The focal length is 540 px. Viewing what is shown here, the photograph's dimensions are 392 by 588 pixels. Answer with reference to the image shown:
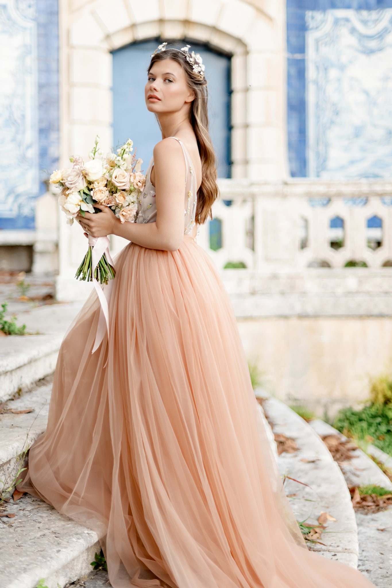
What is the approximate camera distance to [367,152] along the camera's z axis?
25.0 feet

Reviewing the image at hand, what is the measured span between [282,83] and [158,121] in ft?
19.3

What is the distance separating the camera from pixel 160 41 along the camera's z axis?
7711 millimetres

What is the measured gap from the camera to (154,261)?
2133 millimetres

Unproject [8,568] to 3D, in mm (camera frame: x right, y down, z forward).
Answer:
(-592, 866, 1689)

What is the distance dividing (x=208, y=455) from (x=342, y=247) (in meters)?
3.69

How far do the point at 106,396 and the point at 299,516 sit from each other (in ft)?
4.18

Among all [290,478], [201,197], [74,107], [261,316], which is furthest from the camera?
[74,107]

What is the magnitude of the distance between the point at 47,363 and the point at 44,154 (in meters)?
4.87

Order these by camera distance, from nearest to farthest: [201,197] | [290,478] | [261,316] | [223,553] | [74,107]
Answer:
1. [223,553]
2. [201,197]
3. [290,478]
4. [261,316]
5. [74,107]

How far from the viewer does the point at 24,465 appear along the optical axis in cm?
238

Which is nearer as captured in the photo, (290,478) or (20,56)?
(290,478)

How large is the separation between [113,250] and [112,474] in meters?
3.38

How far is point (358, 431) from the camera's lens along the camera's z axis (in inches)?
193

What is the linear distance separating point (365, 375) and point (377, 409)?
344 millimetres

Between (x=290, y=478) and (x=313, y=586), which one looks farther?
(x=290, y=478)

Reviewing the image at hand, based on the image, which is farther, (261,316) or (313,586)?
(261,316)

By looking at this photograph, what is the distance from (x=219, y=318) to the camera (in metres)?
2.18

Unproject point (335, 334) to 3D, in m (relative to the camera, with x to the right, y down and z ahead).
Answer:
(1.35, 0.39, 5.16)

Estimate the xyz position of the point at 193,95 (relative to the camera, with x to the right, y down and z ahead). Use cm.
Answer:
(-1, -82, 221)

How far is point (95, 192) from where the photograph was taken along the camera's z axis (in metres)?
2.05

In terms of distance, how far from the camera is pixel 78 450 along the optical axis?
2188mm

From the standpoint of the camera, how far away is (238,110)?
25.2 ft
